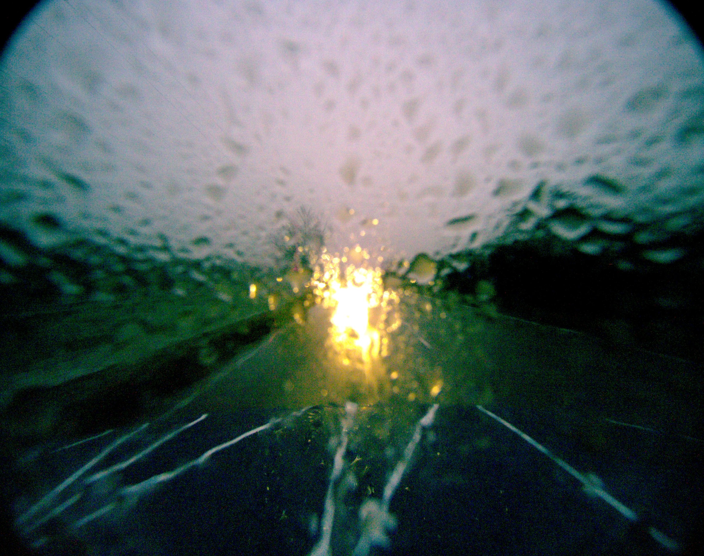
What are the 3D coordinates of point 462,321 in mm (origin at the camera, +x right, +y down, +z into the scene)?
(3972, 1499, 9028)

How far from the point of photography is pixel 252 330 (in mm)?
7984

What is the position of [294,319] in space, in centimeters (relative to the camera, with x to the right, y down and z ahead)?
(-257, 168, 1077)

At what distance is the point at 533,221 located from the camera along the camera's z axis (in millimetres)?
14966

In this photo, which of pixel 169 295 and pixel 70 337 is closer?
pixel 70 337

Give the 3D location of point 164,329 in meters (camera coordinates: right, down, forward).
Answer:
(-19.98, 5.11, 26.16)

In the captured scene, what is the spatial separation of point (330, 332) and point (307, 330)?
2.83 ft

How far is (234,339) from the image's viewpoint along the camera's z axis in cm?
691

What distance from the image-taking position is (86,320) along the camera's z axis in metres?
33.5

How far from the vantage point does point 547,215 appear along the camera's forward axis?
1458 centimetres

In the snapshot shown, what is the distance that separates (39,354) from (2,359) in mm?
1847

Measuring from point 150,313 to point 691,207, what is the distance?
2170 inches

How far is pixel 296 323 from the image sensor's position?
9473 mm

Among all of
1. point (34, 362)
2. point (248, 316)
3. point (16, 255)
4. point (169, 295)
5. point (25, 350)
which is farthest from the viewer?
point (169, 295)

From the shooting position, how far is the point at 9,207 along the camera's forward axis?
1656 cm

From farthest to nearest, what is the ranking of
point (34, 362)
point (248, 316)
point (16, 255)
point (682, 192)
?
point (248, 316)
point (16, 255)
point (34, 362)
point (682, 192)

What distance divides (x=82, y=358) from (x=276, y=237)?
64.9ft

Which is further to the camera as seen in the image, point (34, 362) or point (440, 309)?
point (34, 362)

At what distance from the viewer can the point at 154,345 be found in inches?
751

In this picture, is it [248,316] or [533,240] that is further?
[248,316]

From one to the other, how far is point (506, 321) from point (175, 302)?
67.9 m

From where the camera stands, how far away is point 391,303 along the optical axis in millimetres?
15690

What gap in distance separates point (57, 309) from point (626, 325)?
76.0 m
